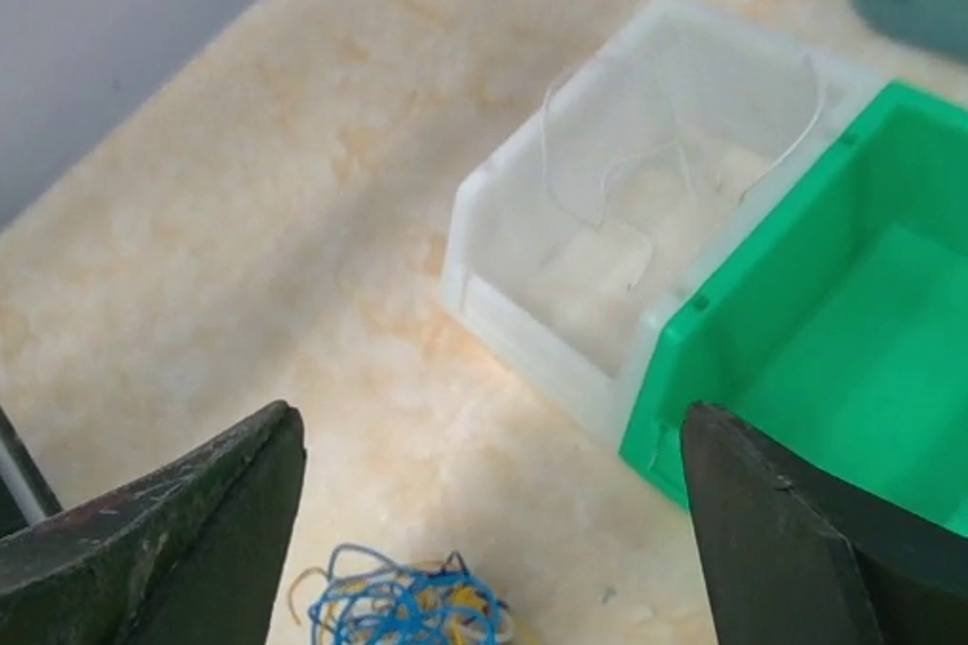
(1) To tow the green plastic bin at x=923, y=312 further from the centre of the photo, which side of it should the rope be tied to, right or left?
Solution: right
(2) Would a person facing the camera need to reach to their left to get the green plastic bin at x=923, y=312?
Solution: yes
